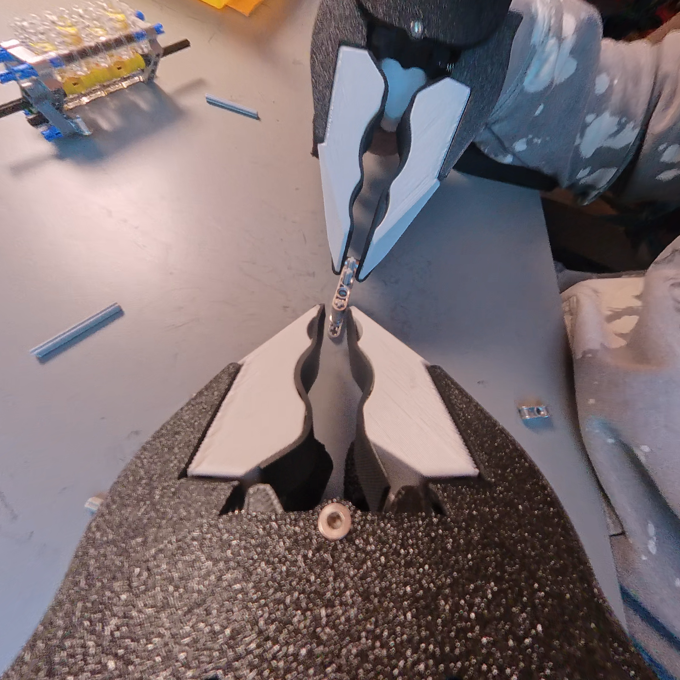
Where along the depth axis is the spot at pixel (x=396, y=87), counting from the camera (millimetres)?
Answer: 155
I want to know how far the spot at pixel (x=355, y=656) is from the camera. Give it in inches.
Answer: 1.5
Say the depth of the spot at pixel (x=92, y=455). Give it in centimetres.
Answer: 12.5
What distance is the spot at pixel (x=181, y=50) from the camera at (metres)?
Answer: 0.215
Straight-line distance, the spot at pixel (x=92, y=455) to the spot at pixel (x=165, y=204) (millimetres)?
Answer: 148
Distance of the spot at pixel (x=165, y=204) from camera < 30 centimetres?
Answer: yes
